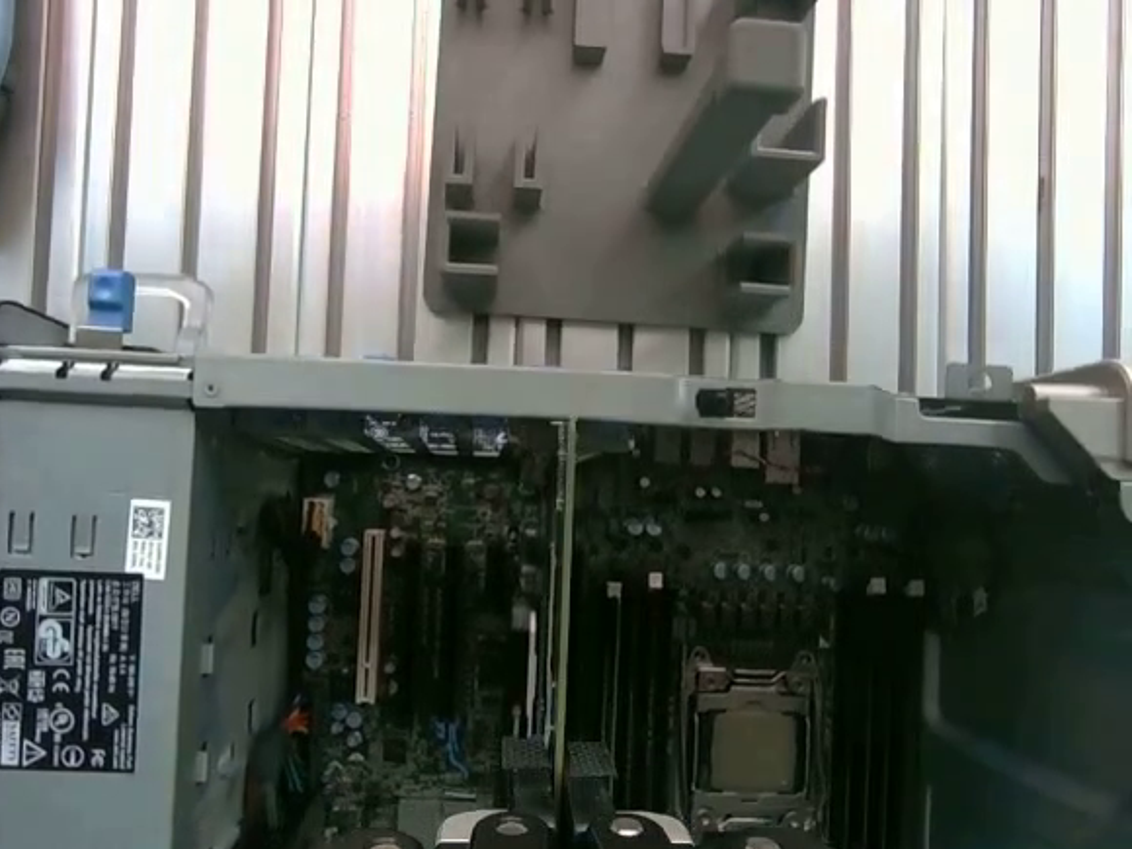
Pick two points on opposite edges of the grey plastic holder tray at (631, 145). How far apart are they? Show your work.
Physical size ≈ 19.8 cm
Opposite edges: (434, 144), (812, 168)
Apparent size = √((812 − 434)² + (168 − 144)²) = 379 px
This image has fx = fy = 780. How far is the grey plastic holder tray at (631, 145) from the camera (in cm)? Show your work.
Depth = focal length × physical size / apparent size = 780 × 19.8 / 379 = 40.7 cm
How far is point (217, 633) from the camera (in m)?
0.287
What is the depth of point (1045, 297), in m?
0.432
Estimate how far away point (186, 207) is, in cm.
41.6
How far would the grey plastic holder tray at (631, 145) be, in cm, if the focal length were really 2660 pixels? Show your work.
Depth = focal length × physical size / apparent size = 2660 × 19.8 / 379 = 139.0 cm
